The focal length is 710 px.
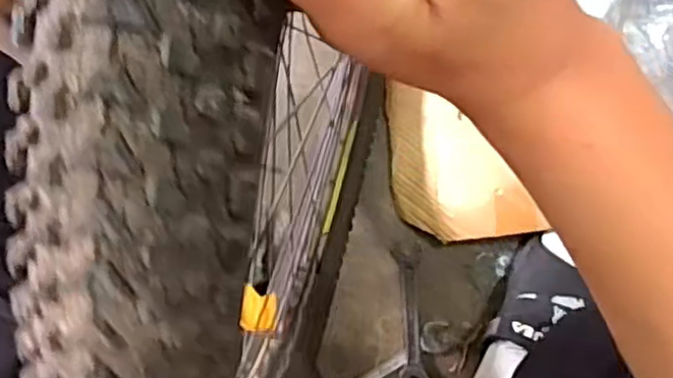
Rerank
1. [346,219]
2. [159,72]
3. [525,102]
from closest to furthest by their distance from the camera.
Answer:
1. [159,72]
2. [525,102]
3. [346,219]

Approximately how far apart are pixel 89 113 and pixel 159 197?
0.90 inches

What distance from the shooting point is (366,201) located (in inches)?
30.74

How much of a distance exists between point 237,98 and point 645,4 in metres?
0.733

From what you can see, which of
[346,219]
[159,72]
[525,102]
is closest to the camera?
[159,72]

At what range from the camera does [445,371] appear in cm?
78.2

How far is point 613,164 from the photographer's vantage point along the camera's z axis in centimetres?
20.2

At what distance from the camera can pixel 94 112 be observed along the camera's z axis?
0.493 feet

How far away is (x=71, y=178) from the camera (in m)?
0.158

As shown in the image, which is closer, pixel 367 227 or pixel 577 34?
pixel 577 34

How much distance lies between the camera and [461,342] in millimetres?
778

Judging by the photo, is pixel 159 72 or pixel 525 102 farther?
pixel 525 102

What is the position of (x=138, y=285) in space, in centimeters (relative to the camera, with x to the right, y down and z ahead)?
(-4.5, 2.2, 16.7)

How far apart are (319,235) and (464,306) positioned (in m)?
0.207

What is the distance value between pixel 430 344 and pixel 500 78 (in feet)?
2.056

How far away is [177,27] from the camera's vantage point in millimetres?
145

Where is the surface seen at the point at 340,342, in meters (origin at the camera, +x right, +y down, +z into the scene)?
(0.006, 0.168, 0.793)

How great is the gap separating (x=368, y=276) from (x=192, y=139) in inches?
25.58

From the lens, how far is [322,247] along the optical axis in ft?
2.198

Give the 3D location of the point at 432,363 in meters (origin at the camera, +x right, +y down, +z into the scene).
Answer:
(0.106, 0.190, 0.783)

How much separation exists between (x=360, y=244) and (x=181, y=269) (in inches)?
24.68

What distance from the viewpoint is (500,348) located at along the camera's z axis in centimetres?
69.0
